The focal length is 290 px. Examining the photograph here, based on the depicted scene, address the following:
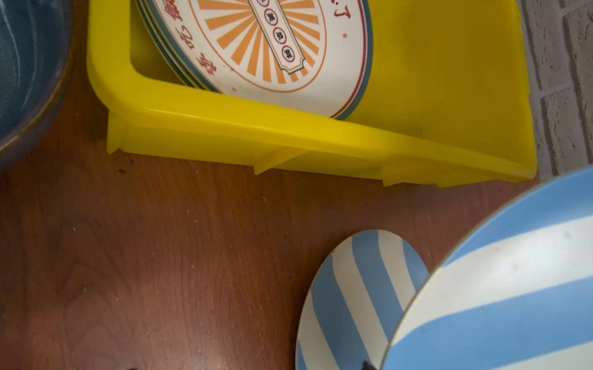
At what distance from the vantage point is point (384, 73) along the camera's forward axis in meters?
0.36

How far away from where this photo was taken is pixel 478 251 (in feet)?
0.42

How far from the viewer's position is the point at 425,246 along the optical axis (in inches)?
14.36

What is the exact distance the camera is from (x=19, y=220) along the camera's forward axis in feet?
0.44

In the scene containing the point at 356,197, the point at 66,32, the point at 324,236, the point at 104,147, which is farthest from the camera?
the point at 356,197

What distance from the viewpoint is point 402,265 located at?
31.9 centimetres

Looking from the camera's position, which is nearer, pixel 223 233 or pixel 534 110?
pixel 223 233

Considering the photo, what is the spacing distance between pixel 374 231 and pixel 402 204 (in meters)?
0.07

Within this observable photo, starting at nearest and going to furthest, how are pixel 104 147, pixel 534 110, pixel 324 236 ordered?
pixel 104 147, pixel 324 236, pixel 534 110

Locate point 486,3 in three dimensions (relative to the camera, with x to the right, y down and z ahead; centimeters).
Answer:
(19.0, -17.2, 35.3)

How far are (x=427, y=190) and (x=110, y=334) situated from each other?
1.189 feet

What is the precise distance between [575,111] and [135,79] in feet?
2.54

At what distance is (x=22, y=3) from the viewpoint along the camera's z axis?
12.6 cm

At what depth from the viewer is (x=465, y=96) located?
35.8 centimetres

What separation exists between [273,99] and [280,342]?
0.18 m

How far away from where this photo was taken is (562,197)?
133 mm

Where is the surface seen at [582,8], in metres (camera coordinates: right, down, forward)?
(0.483, -0.280, 0.620)

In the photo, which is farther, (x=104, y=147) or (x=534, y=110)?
(x=534, y=110)

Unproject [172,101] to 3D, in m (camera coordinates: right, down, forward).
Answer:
(-0.044, -0.027, 0.100)

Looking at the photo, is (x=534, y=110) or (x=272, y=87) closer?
(x=272, y=87)

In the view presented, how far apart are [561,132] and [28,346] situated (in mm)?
834

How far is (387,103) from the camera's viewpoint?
352mm

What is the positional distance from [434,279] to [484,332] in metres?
0.04
